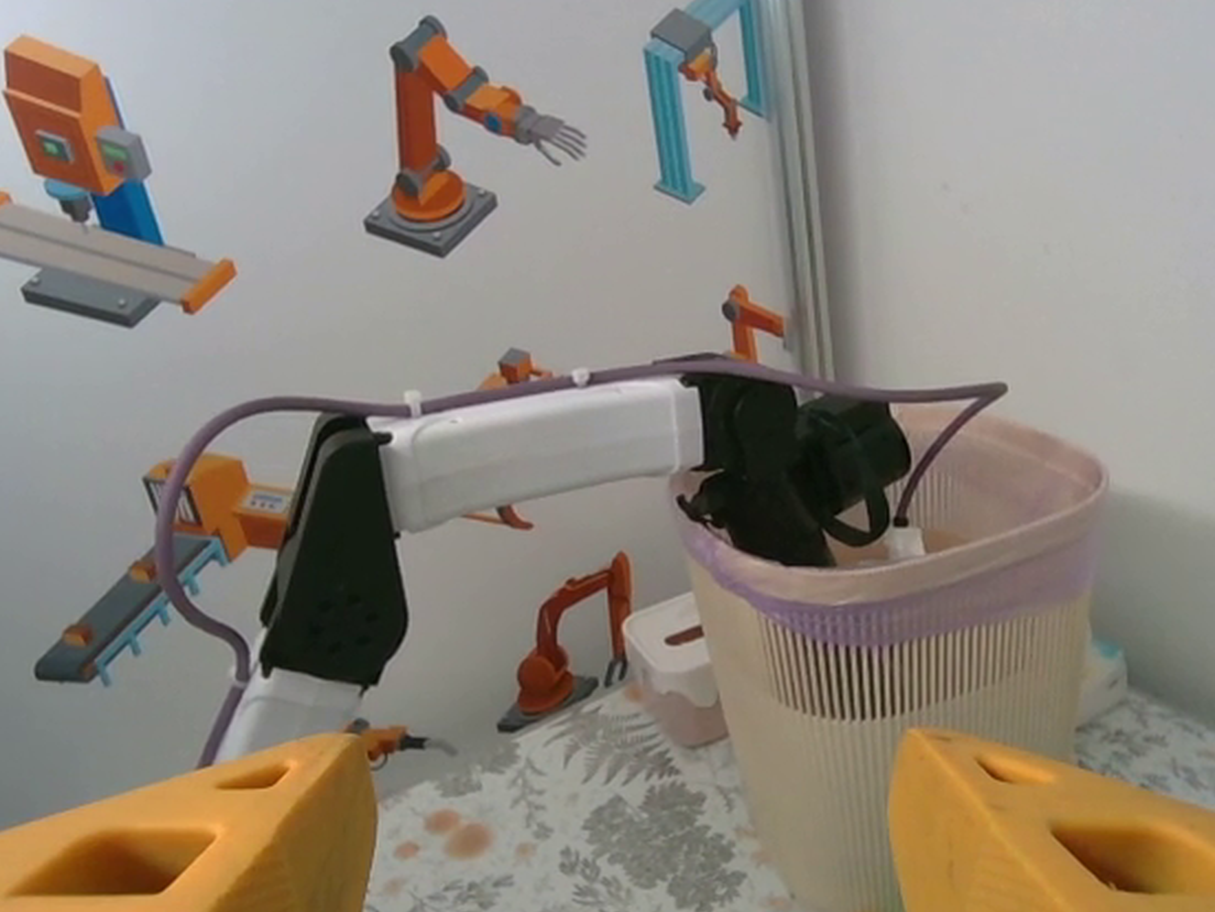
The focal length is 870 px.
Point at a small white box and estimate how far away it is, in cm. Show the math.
Position in the image: (665, 642)
Endpoints: (656, 603), (692, 744)
Span in the image = √((692 − 656)² + (744 − 603)²) = 146 px
Actual span ≈ 14.2 cm
Depth = focal length × actual span / span in the image = 870 × 14.2 / 146 = 84.6 cm
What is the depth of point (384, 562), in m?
0.431
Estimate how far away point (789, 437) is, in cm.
50.7
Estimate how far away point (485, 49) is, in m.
0.774
